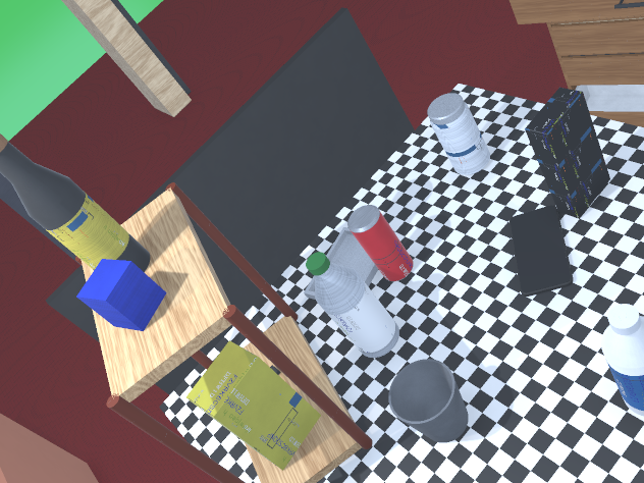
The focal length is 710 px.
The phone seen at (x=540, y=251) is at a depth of 101 cm.
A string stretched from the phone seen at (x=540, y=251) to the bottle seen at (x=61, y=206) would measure 64 cm.
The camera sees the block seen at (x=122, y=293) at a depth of 78 cm.
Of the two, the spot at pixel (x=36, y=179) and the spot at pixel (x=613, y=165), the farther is the spot at pixel (x=613, y=165).
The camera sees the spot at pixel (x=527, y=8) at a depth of 199 cm.
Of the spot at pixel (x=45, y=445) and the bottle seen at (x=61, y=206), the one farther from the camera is the spot at pixel (x=45, y=445).
